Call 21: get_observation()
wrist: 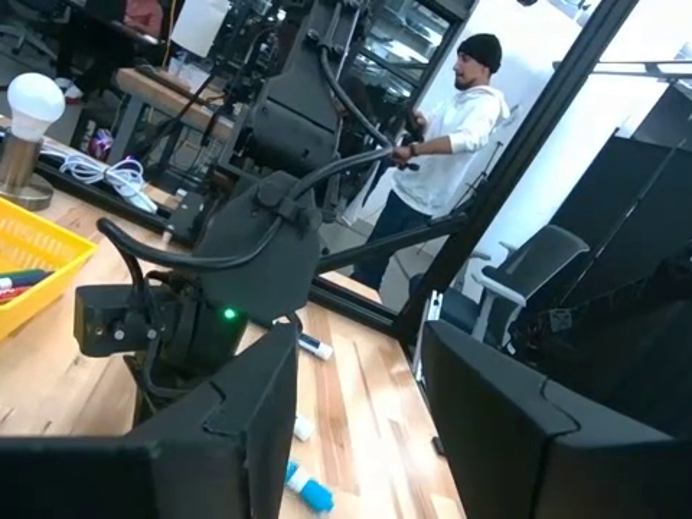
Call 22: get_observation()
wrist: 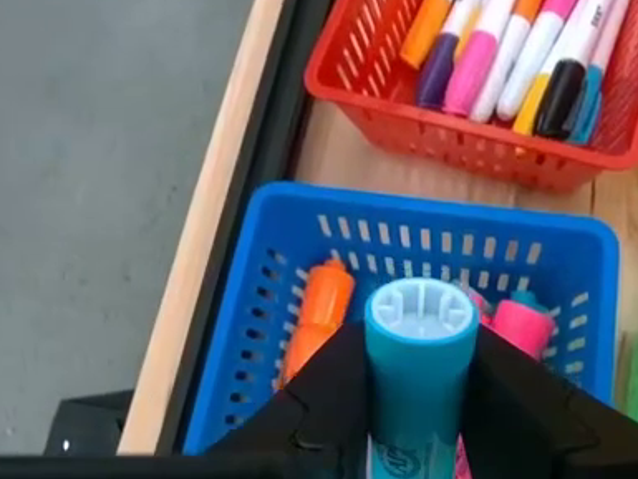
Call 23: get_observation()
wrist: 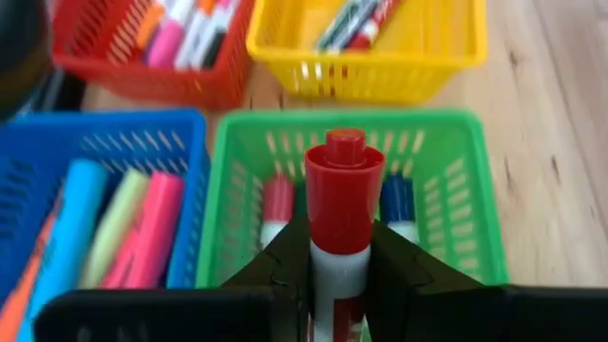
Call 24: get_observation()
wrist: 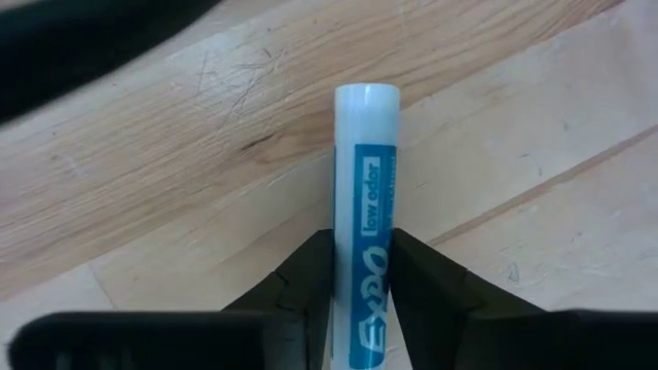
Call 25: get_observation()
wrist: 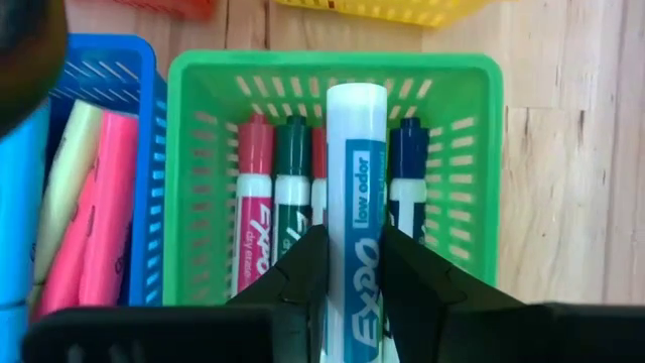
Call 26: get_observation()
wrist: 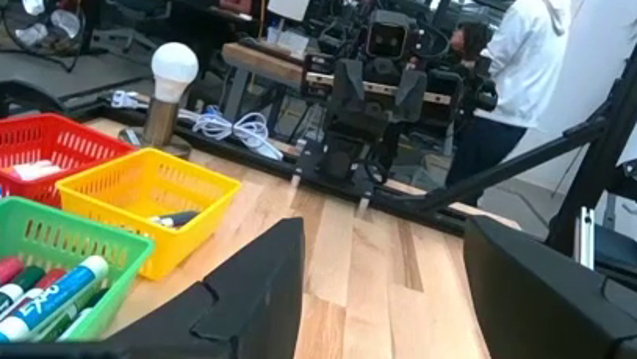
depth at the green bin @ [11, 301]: 0.3 metres
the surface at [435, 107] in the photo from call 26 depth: 0.6 metres
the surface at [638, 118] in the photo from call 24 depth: 0.1 metres
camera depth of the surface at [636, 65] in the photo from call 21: 3.3 metres
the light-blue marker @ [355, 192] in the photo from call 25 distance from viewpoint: 0.1 metres
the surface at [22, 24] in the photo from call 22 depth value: 1.5 metres
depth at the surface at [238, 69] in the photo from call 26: 2.1 metres
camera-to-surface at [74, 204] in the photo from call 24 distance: 0.1 metres
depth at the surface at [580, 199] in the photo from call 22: 0.2 metres
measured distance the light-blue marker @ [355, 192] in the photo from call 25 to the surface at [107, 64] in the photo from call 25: 0.1 metres
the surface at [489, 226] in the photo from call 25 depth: 0.1 metres
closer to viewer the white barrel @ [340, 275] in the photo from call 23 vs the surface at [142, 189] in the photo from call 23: the white barrel @ [340, 275] in the photo from call 23
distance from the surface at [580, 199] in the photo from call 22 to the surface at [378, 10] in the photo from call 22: 0.1 metres
